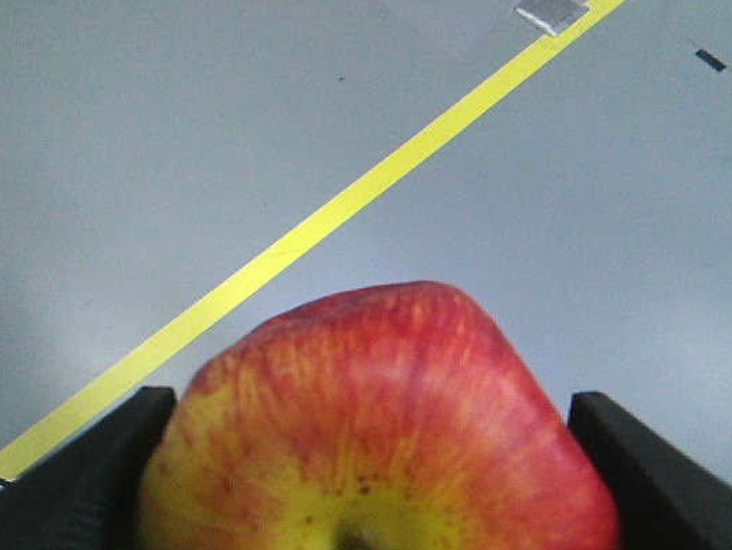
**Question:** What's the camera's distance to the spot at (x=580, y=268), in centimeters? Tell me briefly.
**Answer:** Relative to the camera, the spot at (x=580, y=268) sits at a depth of 119.8 cm.

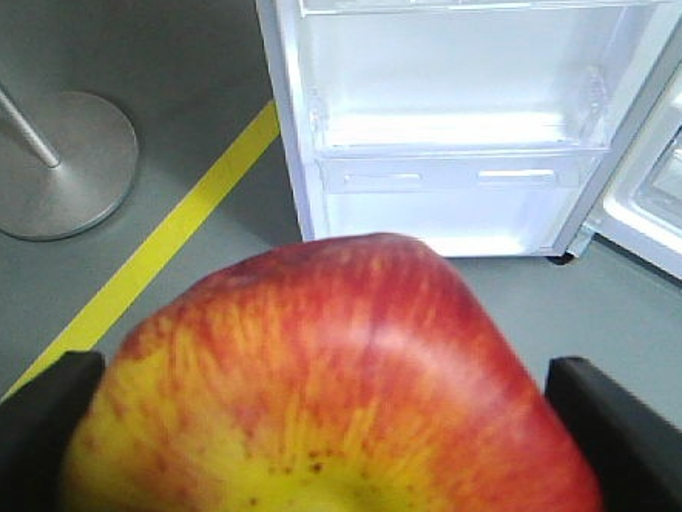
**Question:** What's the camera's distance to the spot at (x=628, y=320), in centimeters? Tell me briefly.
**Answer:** Relative to the camera, the spot at (x=628, y=320) sits at a depth of 114.2 cm.

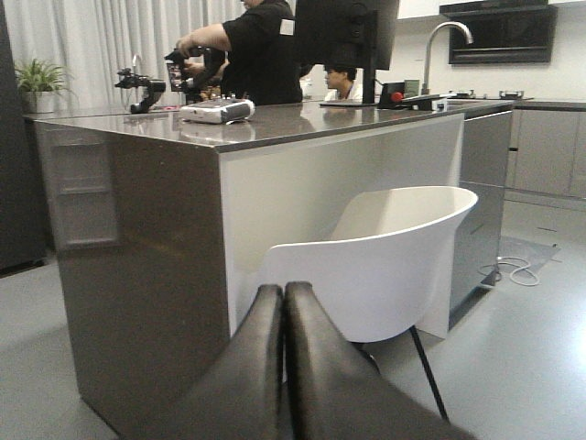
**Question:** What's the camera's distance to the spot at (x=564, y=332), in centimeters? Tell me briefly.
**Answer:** Relative to the camera, the spot at (x=564, y=332) sits at a depth of 195.5 cm.

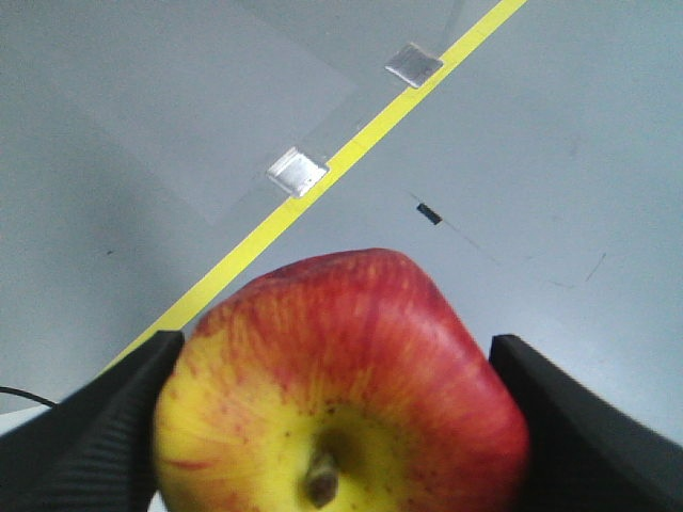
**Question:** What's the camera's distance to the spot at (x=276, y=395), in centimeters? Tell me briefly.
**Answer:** Relative to the camera, the spot at (x=276, y=395) sits at a depth of 9.4 cm.

